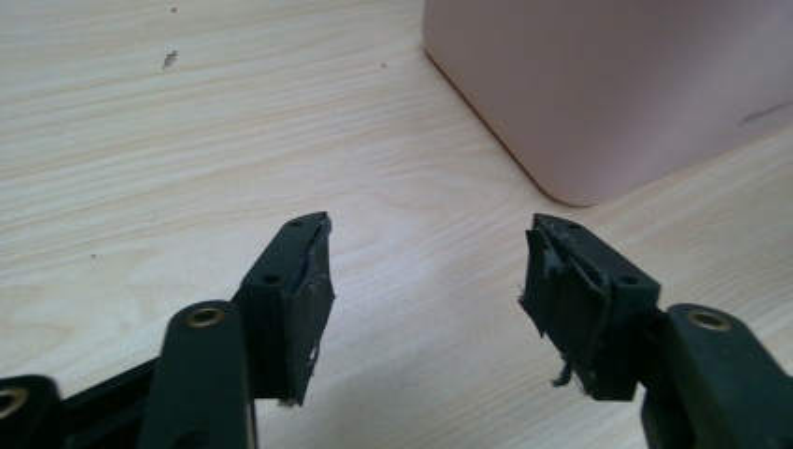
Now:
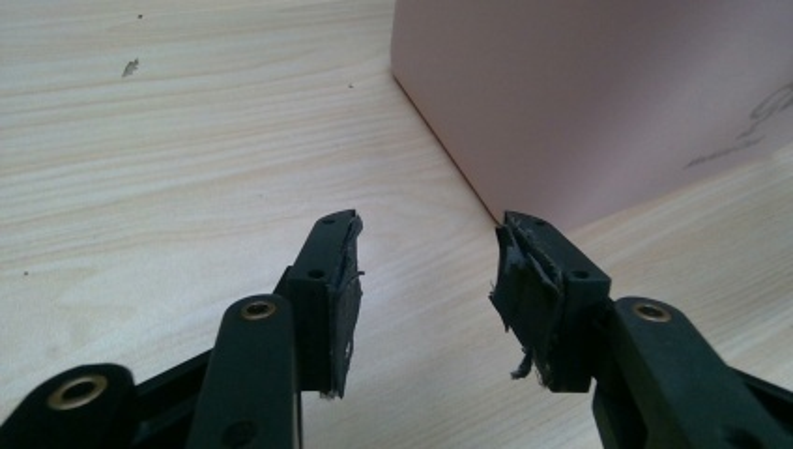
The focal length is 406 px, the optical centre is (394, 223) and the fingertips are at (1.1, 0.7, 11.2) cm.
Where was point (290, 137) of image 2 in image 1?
[330, 117]
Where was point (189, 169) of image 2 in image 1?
[235, 152]
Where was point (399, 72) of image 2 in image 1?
[431, 50]
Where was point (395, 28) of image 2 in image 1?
[425, 14]
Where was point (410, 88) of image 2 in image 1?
[443, 65]
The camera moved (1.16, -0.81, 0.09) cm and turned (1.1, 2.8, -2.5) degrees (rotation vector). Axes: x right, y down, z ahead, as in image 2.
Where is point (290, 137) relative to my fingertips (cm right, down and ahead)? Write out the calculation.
In image 1: (330, 117)
Lens distortion: small
With the camera's turn undone = (330, 117) rotated by (-1.1, -2.8, 2.5) degrees = (314, 121)
Parallax in x = 314 - 290 = 24 px
Pixels from centre = 314 - 394 = -80 px
Depth = (focal length * move right - pixels from centre * move ahead) / parallax = (406 * 1.16 - (-80) * 0.09) / 24 = (470.96 - (-7.2)) / 24 = 478.16 / 24 = 19.9 cm
Right of the camera = (x - centre x) * depth / focal length = (290 - 394) * 19.9 / 406 = -5.1 cm
Down from the camera = (y - centre y) * depth / focal length = (137 - 223) * 19.9 / 406 = -4.2 cm
Offset = (right, down, depth) - fingertips = (-5.1, -4.2, 19.9) - (1.1, 0.7, 11.2) = (-6.2, -4.9, 8.7) cm
Would closing now pinch that exact spot? no
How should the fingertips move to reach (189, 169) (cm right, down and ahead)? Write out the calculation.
In image 1: (235, 152)
Lens distortion: small
With the camera's turn undone = (235, 152) rotated by (-1.1, -2.8, 2.5) degrees = (215, 151)
Parallax in x = 215 - 189 = 26 px
Pixels from centre = 215 - 394 = -179 px
Depth = (focal length * move right - pixels from centre * move ahead) / parallax = (406 * 1.16 - (-179) * 0.09) / 26 = (470.96 - (-16.11)) / 26 = 487.07 / 26 = 18.7 cm
Right of the camera = (x - centre x) * depth / focal length = (189 - 394) * 18.7 / 406 = -9.4 cm
Down from the camera = (y - centre y) * depth / focal length = (169 - 223) * 18.7 / 406 = -2.5 cm
Offset = (right, down, depth) - fingertips = (-9.4, -2.5, 18.7) - (1.1, 0.7, 11.2) = (-10.5, -3.2, 7.5) cm
Would closing now pinch that exact spot? no
